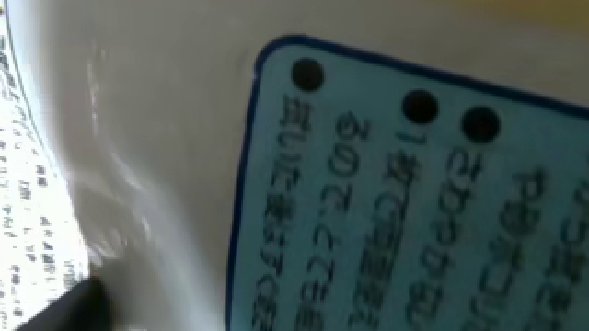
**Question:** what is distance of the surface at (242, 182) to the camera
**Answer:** Roughly 0.07 metres.

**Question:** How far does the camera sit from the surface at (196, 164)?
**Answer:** The camera is 0.07 metres from the surface at (196, 164).

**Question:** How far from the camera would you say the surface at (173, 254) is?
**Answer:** Approximately 0.08 metres.

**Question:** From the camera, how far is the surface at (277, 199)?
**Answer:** Somewhere near 0.07 metres.

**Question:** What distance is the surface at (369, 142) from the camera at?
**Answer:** 0.06 metres, roughly.

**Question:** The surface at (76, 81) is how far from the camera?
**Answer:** Roughly 0.08 metres from the viewpoint.

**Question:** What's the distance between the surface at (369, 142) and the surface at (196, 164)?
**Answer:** Looks like 0.02 metres.

